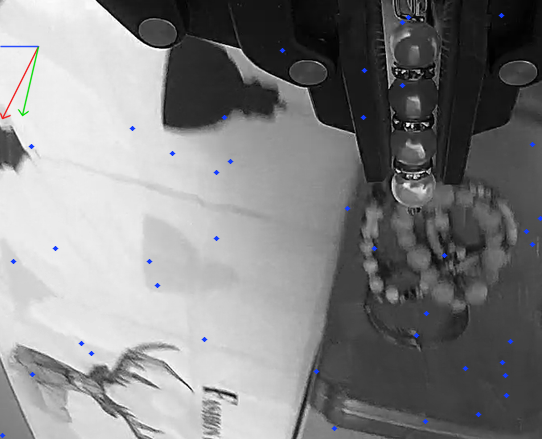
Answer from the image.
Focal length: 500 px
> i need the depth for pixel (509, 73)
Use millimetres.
72mm
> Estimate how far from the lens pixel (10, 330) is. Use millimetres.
417mm
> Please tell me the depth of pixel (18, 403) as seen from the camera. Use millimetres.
498mm
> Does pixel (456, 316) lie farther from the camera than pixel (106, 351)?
No
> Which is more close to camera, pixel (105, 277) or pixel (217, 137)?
Pixel (217, 137)
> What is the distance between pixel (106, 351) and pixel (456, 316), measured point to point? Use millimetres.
279mm
